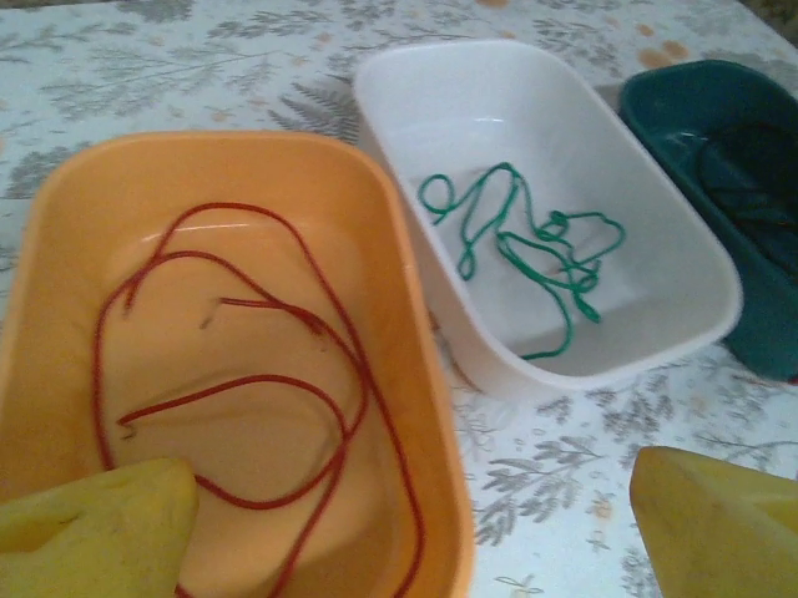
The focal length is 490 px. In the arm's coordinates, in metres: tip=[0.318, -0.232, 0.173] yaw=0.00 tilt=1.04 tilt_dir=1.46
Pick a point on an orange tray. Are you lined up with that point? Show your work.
Orange tray: pixel (106, 206)
Spot straight below the gripper: (348, 556)
Error right in the picture ≈ -0.134 m
Error up in the picture ≈ 0.151 m
Picture right, in the arm's axes = (cos(yaw), sin(yaw)) = (cos(0.00), sin(0.00)) = (1.000, 0.000)
Picture up, in the arm's axes = (-sin(yaw), cos(yaw)) = (0.000, 1.000)
Move = error right × picture right + error up × picture up = -0.134 × (1.000, 0.000) + 0.151 × (0.000, 1.000) = (-0.134, 0.151) m
New position = tip + move = (0.318, -0.232) + (-0.134, 0.151) = (0.184, -0.081) m
Distance to move = √((-0.134)² + 0.151²) = 0.202 m
Lined up (within 0.02 m)? 0.202 ≥ 0.02, so no
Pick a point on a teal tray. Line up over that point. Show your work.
Teal tray: pixel (675, 106)
Spot straight below the gripper: (348, 556)
Error right in the picture ≈ 0.239 m
Error up in the picture ≈ 0.319 m
Picture right, in the arm's axes = (cos(yaw), sin(yaw)) = (cos(0.00), sin(0.00)) = (1.000, 0.000)
Picture up, in the arm's axes = (-sin(yaw), cos(yaw)) = (0.000, 1.000)
Move = error right × picture right + error up × picture up = 0.239 × (1.000, 0.000) + 0.319 × (0.000, 1.000) = (0.239, 0.319) m
New position = tip + move = (0.318, -0.232) + (0.239, 0.319) = (0.557, 0.087) m
Distance to move = √(0.239² + 0.319²) = 0.399 m
Already lined up (within 0.02 m)? 0.399 ≥ 0.02, so no
